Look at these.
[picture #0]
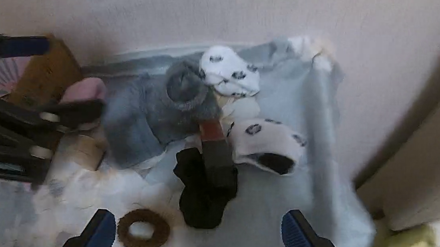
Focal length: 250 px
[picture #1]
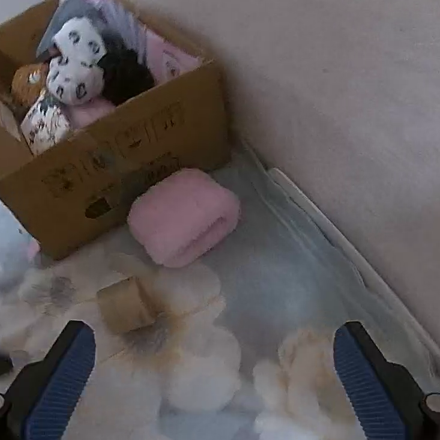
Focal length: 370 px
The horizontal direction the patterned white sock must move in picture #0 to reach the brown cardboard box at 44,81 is left.
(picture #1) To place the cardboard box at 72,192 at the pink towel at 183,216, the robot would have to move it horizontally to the right in the image.
